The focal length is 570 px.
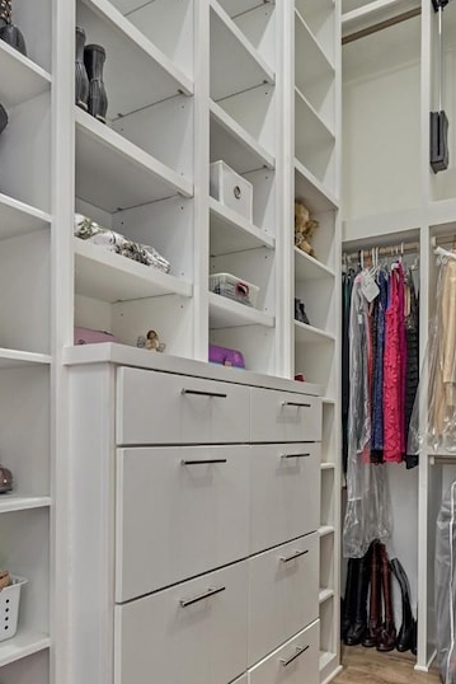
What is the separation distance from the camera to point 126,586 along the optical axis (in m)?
1.05

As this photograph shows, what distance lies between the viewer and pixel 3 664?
3.13 ft

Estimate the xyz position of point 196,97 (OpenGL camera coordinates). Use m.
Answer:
(-0.09, 0.63, -1.65)

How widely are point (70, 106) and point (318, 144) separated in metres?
1.61

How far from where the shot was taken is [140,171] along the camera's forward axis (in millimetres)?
1482

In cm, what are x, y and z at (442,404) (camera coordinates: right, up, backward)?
(90, -28, -241)

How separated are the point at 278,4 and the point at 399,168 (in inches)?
44.2

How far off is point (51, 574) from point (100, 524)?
0.15 meters

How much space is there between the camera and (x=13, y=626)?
1.05m

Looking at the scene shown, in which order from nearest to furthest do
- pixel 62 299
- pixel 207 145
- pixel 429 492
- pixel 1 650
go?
1. pixel 1 650
2. pixel 62 299
3. pixel 207 145
4. pixel 429 492

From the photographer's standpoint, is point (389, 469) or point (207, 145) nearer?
point (207, 145)

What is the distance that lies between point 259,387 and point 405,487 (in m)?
1.50

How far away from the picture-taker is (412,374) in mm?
2537

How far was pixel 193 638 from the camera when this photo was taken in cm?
121

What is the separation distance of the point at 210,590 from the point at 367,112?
2.62m

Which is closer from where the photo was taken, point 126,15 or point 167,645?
point 167,645

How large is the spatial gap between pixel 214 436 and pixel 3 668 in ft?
2.27

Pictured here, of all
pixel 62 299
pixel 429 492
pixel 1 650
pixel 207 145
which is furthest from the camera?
pixel 429 492

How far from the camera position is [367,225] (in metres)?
2.73

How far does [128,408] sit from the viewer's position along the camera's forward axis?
1.10 metres

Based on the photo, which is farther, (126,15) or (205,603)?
(126,15)

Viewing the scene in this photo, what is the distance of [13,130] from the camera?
1.28 meters

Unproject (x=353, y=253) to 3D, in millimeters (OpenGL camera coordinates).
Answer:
(609, 406, -2906)
